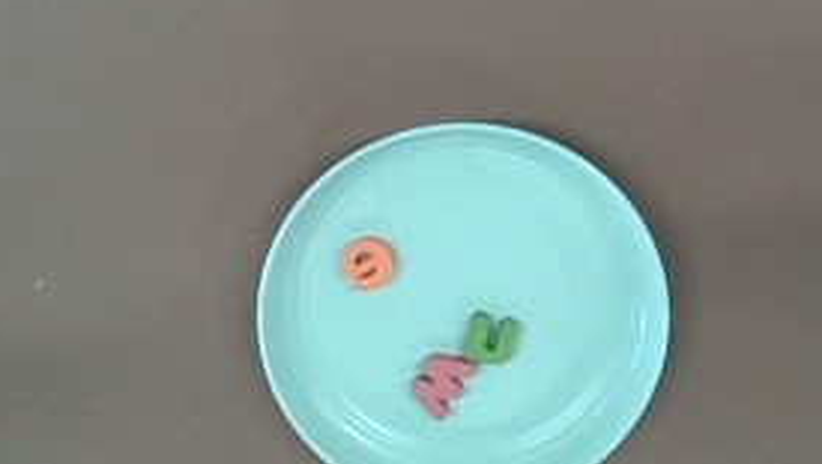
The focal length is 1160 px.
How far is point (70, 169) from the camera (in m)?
0.571
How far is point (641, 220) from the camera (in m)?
0.574
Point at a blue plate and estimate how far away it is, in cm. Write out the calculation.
Position in the image: (500, 223)
Opposite edges: (258, 317), (668, 317)
Size in pixels = 668 - 258 = 410 px
Real size ≈ 19.8 cm
Distance = focal length × real size / size in pixels = 1160 × 19.8 / 410 = 56.0 cm
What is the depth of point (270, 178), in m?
0.570
